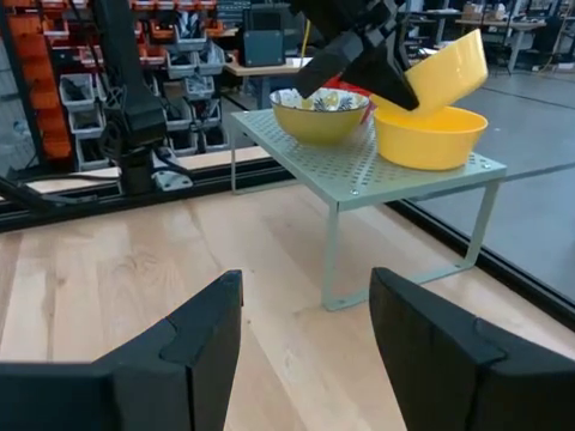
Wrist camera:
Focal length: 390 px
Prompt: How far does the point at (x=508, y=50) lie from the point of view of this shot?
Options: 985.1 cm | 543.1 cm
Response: 543.1 cm

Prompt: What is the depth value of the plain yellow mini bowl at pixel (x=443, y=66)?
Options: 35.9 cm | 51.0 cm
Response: 35.9 cm

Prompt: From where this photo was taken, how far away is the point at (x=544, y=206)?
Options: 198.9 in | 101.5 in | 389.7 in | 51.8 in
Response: 101.5 in

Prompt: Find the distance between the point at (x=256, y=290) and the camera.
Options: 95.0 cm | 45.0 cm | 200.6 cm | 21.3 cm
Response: 45.0 cm

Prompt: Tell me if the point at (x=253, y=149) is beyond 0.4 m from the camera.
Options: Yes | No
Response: Yes

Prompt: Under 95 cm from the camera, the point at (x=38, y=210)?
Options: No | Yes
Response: Yes

